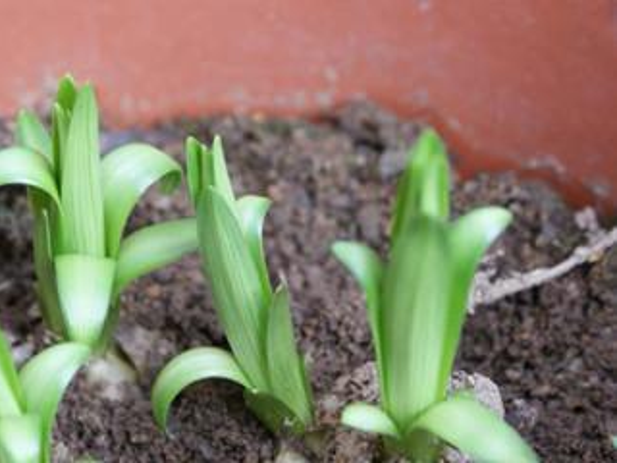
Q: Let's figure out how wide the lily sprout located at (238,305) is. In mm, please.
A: Approximately 39 mm.
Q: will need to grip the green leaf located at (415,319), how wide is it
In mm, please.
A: Approximately 17 mm.
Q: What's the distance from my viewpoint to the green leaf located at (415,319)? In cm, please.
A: Approximately 51 cm.
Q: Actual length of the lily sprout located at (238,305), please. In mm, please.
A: Approximately 83 mm.
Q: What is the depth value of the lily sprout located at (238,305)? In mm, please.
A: Approximately 554 mm.
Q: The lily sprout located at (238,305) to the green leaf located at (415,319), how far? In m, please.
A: Approximately 0.06 m.
